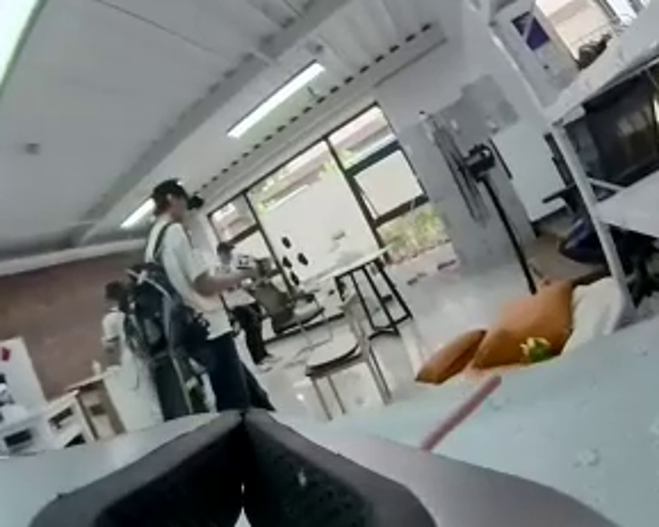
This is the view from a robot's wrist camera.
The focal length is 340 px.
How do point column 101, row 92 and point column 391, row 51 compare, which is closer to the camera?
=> point column 101, row 92
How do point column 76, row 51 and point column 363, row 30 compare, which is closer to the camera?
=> point column 76, row 51
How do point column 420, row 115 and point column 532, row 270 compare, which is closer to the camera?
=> point column 532, row 270
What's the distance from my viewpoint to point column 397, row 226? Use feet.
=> Roughly 15.6 feet.
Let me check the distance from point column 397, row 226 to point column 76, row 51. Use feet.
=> I get 13.6 feet.
